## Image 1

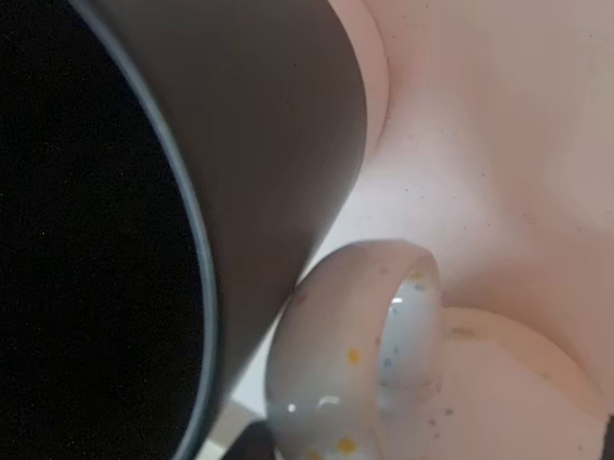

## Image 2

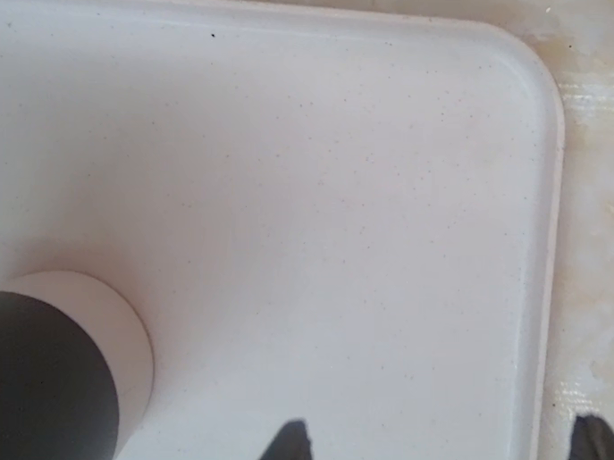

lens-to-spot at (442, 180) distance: 21.1 centimeters
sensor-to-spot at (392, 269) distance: 22.2 centimeters
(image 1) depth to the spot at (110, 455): 9.9 centimeters
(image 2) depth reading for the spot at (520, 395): 22.2 centimeters
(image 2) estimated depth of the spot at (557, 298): 21.3 centimeters
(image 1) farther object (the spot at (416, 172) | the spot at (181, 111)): the spot at (416, 172)
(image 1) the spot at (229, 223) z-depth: 7.5 centimeters
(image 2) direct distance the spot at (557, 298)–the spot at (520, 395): 3.6 centimeters
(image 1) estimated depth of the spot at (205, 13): 8.2 centimeters
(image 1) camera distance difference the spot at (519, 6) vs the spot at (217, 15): 5.3 centimeters
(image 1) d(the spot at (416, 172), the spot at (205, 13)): 9.5 centimeters
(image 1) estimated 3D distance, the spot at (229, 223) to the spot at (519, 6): 10.0 centimeters
